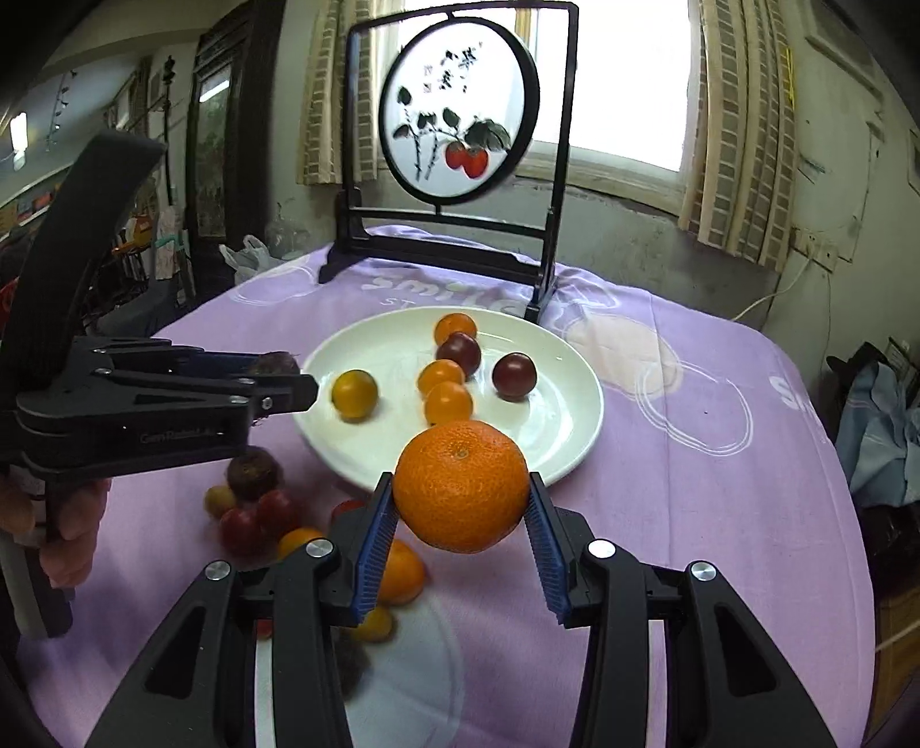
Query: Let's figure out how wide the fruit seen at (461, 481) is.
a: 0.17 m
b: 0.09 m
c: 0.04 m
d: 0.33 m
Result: c
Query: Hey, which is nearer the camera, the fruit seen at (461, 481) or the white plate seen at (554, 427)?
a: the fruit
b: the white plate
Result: a
